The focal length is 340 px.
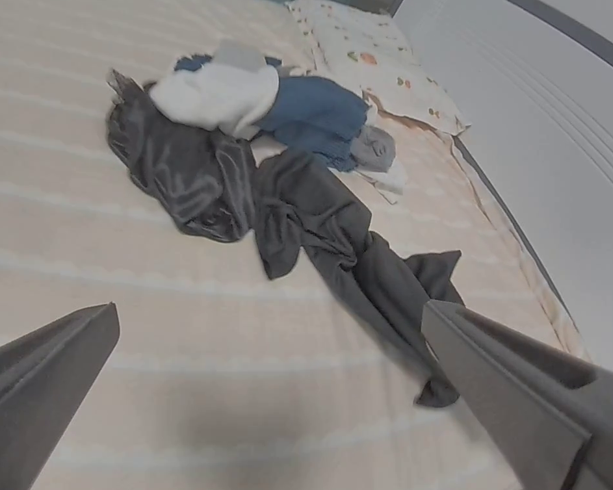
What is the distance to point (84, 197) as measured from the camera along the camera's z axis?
0.31 metres

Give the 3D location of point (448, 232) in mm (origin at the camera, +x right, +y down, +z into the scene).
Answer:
(261, -14, 616)

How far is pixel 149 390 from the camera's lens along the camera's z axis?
0.861 ft

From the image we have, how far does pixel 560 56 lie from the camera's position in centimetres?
59.7

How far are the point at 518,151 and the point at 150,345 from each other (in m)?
0.82

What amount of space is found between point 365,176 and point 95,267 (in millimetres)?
445

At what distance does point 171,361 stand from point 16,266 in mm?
162

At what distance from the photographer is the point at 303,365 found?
345 millimetres

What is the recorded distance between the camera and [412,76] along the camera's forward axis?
811mm

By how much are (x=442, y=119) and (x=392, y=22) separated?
57.1 cm

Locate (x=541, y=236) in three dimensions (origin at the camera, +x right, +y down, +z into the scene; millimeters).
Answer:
(501, 8, 663)

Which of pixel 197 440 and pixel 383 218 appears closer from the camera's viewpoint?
pixel 197 440

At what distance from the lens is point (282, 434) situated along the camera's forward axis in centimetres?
29.7

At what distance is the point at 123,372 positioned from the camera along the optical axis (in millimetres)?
259

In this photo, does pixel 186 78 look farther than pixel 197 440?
Yes

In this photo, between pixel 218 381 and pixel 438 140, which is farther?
pixel 438 140

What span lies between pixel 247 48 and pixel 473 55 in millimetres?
694

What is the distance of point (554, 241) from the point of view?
0.64 meters

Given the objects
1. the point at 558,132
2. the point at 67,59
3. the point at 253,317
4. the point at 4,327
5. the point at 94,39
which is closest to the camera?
the point at 4,327

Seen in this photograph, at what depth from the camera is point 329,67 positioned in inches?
29.17

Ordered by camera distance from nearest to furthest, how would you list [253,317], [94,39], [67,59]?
[253,317] < [67,59] < [94,39]

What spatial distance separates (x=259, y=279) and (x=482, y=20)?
0.96m

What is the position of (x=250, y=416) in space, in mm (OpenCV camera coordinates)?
(-45, 153, 292)
